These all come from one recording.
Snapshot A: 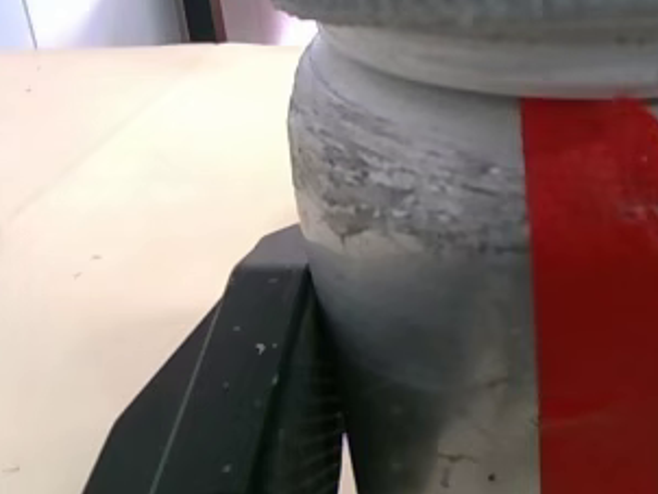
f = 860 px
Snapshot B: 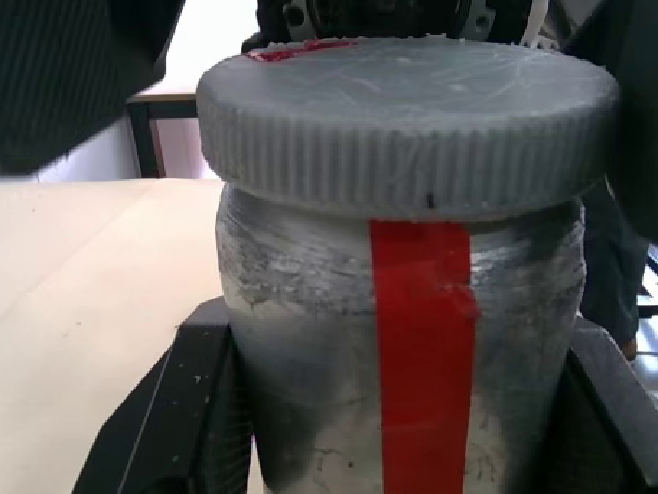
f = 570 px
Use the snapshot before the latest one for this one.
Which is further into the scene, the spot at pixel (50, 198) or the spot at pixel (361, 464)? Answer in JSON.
{"estimate": "spot at pixel (50, 198)"}

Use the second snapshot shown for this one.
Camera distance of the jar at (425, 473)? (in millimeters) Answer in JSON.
{"estimate_mm": 65}

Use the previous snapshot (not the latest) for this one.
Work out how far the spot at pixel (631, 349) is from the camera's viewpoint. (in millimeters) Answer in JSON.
{"estimate_mm": 58}

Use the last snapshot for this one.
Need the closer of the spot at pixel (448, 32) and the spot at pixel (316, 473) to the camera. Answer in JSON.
{"estimate": "spot at pixel (316, 473)"}

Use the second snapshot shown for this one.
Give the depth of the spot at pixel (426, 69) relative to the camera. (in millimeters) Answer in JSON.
{"estimate_mm": 68}

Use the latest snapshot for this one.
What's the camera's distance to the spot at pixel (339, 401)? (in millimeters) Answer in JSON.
{"estimate_mm": 63}

